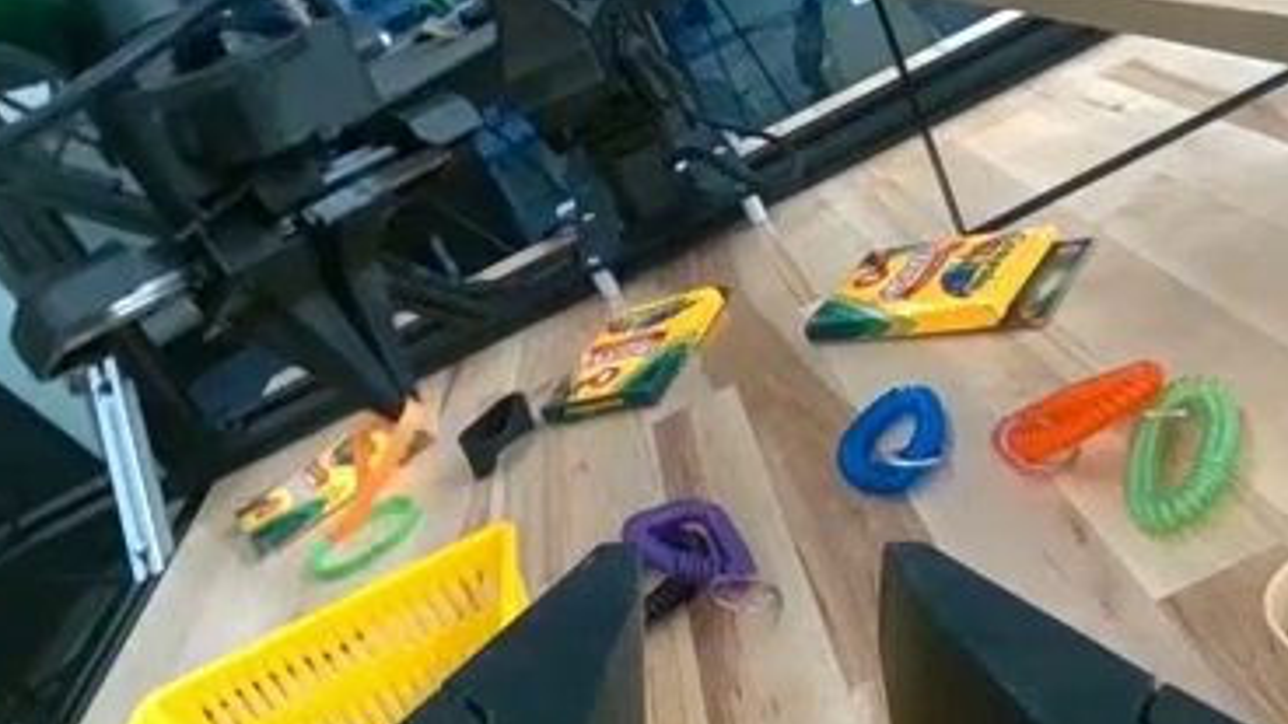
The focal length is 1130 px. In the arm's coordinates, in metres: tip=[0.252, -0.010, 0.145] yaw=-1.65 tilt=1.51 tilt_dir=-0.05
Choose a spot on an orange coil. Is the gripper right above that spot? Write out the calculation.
Orange coil: pixel (1107, 400)
Spot straight below the gripper: below the picture
Gap right in the picture ≈ 0.072 m
Gap up in the picture ≈ 0.251 m
Picture right, in the arm's axes = (cos(yaw), sin(yaw)) = (cos(-1.65), sin(-1.65)) = (-0.079, -0.997)
Picture up, in the arm's axes = (-sin(yaw), cos(yaw)) = (0.997, -0.079)
Move = gap right × picture right + gap up × picture up = 0.072 × (-0.079, -0.997) + 0.251 × (0.997, -0.079) = (0.245, -0.092) m
New position = tip + move = (0.252, -0.010) + (0.245, -0.092) = (0.497, -0.102) m
Length of the move = √(0.245² + (-0.092)²) = 0.262 m
Lined up (within 0.02 m)? 0.262 ≥ 0.02, so no
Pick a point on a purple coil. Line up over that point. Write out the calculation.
Purple coil: pixel (687, 540)
Spot straight below the gripper: below the picture
Gap right in the picture ≈ -0.082 m
Gap up in the picture ≈ 0.268 m
Picture right, in the arm's axes = (cos(yaw), sin(yaw)) = (cos(-1.65), sin(-1.65)) = (-0.079, -0.997)
Picture up, in the arm's axes = (-sin(yaw), cos(yaw)) = (0.997, -0.079)
Move = gap right × picture right + gap up × picture up = -0.082 × (-0.079, -0.997) + 0.268 × (0.997, -0.079) = (0.274, 0.061) m
New position = tip + move = (0.252, -0.010) + (0.274, 0.061) = (0.526, 0.051) m
Length of the move = √(0.274² + 0.061²) = 0.281 m
Lined up before moving (within 0.02 m)? 0.281 ≥ 0.02, so no
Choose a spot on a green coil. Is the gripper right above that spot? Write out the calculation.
Green coil: pixel (1167, 508)
Spot straight below the gripper: below the picture
Gap right in the picture ≈ 0.068 m
Gap up in the picture ≈ 0.193 m
Picture right, in the arm's axes = (cos(yaw), sin(yaw)) = (cos(-1.65), sin(-1.65)) = (-0.079, -0.997)
Picture up, in the arm's axes = (-sin(yaw), cos(yaw)) = (0.997, -0.079)
Move = gap right × picture right + gap up × picture up = 0.068 × (-0.079, -0.997) + 0.193 × (0.997, -0.079) = (0.187, -0.083) m
New position = tip + move = (0.252, -0.010) + (0.187, -0.083) = (0.439, -0.093) m
Length of the move = √(0.187² + (-0.083)²) = 0.205 m
Lined up (within 0.02 m)? 0.205 ≥ 0.02, so no
